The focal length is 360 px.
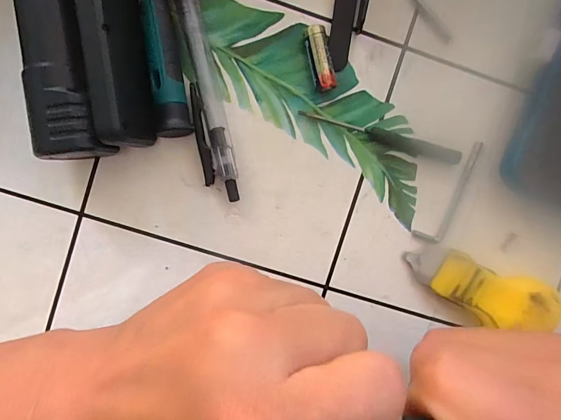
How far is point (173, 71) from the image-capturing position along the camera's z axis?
158 mm

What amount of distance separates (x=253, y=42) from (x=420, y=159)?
0.096 meters

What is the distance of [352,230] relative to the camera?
0.177 m

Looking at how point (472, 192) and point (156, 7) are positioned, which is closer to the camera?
point (156, 7)

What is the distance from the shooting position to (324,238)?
17.6 cm

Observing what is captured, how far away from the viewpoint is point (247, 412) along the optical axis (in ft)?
0.262

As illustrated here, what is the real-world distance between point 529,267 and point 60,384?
0.681ft

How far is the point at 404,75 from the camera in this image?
0.174 metres

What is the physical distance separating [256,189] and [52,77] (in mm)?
94

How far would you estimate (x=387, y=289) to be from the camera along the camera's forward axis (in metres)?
0.181

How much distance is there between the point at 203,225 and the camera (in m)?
0.172

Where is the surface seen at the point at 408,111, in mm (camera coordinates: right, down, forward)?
(61, -47, 175)

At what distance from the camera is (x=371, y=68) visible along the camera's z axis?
172mm

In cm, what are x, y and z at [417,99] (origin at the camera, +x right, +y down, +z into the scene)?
(6.6, -5.3, 17.5)

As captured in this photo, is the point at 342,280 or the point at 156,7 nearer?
the point at 156,7

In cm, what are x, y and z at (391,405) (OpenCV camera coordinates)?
(2.8, 4.8, 9.0)

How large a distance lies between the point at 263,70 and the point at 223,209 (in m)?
0.068

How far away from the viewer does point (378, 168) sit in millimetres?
175

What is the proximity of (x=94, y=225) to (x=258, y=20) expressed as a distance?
12.3cm

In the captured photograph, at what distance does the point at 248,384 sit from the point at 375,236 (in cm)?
11.2
